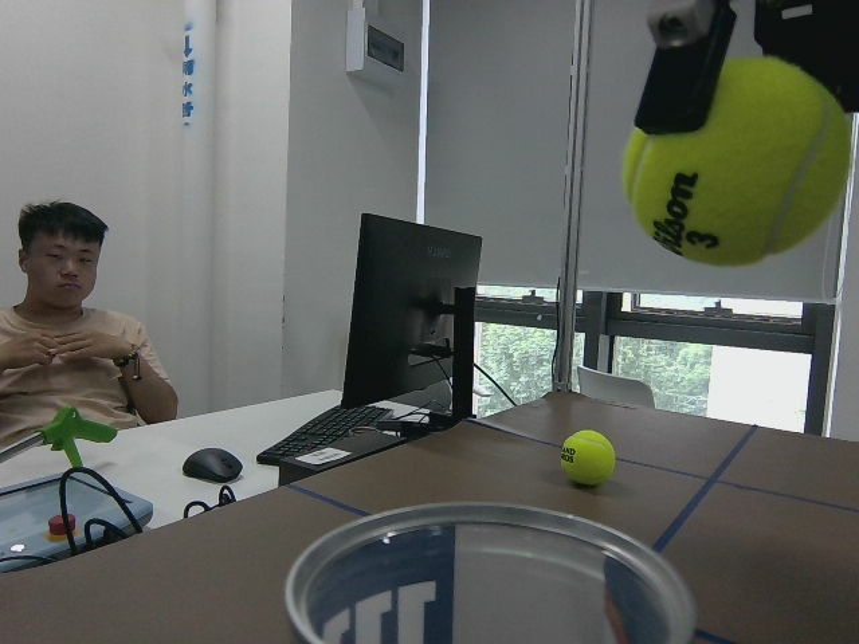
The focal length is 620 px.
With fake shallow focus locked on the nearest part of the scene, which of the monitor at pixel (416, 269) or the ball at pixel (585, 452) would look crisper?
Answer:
the ball
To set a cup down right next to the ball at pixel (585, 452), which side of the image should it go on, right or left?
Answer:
right
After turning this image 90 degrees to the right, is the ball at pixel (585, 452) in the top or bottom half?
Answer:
bottom
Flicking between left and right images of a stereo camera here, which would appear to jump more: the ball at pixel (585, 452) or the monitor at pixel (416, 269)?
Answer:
the ball
